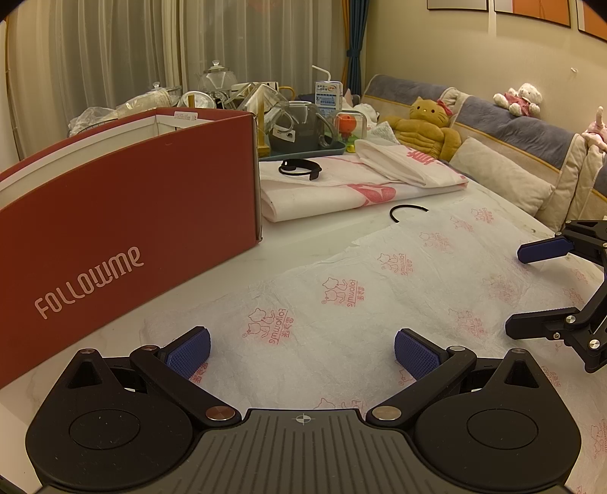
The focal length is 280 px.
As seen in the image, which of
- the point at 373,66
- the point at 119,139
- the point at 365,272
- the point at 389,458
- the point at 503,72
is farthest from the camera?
the point at 373,66

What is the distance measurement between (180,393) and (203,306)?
0.380 feet

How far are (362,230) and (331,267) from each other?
6.2cm

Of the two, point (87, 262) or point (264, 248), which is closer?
point (87, 262)

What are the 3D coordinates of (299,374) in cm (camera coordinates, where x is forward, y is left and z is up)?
(14.0, 0.2, -5.8)

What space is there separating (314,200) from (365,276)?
9.4 cm

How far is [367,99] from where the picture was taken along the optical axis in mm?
1763

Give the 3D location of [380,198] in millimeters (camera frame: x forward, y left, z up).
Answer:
(283, -80, 66)

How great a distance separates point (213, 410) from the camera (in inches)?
2.36

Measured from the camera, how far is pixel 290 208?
0.807ft

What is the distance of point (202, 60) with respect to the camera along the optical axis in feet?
4.92

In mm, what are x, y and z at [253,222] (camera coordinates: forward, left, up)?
(215, 38, 31)

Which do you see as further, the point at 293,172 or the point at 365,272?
the point at 293,172

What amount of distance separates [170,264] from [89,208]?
70 mm

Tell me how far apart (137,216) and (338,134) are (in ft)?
1.25

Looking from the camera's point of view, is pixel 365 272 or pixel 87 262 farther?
pixel 365 272

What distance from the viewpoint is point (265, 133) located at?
397 millimetres

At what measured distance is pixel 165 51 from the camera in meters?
1.32

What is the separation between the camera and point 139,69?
1374 mm

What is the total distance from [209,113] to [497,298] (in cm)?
27.7

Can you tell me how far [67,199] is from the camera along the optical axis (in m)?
0.11

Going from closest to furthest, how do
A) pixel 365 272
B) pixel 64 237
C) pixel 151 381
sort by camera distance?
pixel 151 381 → pixel 64 237 → pixel 365 272

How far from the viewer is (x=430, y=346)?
10.9 cm
